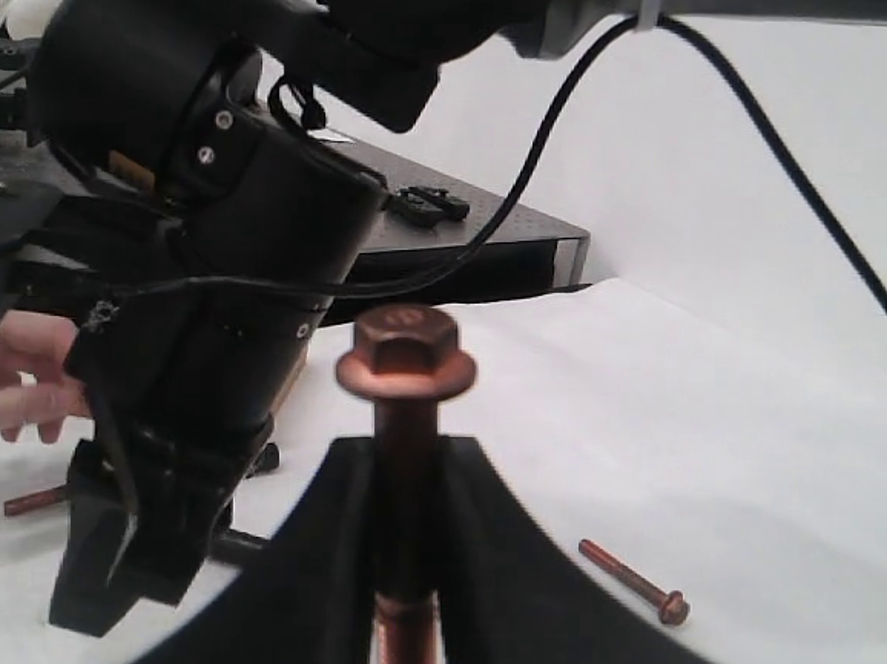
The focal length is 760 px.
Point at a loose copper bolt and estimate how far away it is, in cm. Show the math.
Location: (634, 583)
Opposite edges: (595, 543), (685, 619)
Span in pixels = sqrt((685 - 595)^2 + (619 - 543)^2) = 118 px
Actual span ≈ 6.9 cm
Distance from the camera = focal length * actual span / span in pixels = 760 * 6.9 / 118 = 44.4 cm
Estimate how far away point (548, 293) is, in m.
0.933
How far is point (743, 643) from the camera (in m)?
0.412
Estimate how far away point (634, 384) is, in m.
0.694
